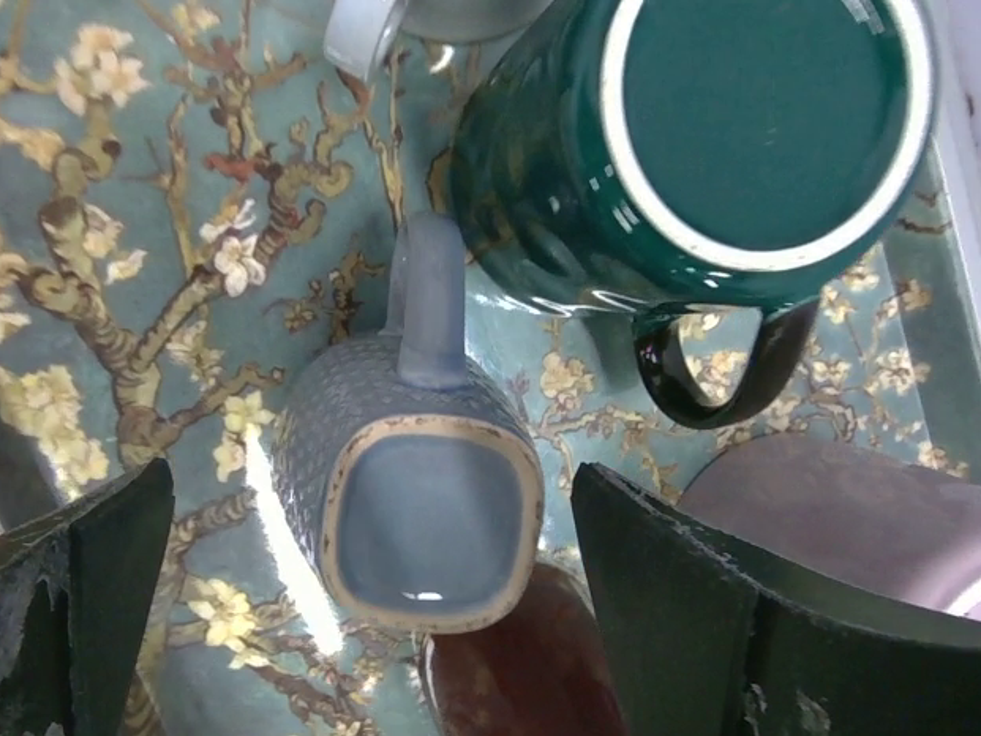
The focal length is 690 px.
If the photo were a map with north at the top, would the handle @ column 787, row 324 be south of the dark green mug @ column 694, row 133?
=> yes
Would pulling the handle @ column 787, row 324 to the right bring it closer to the centre of the photo?
=> no
If something struck the dark green mug @ column 694, row 133 on its left as seen in the photo, would the dark green mug @ column 694, row 133 move toward the middle or the edge of the frame?
=> the edge
Bucketing x into two bins where bin 0 is the right half, which does the handle @ column 787, row 324 fall in, column 0 or column 1?
=> column 0
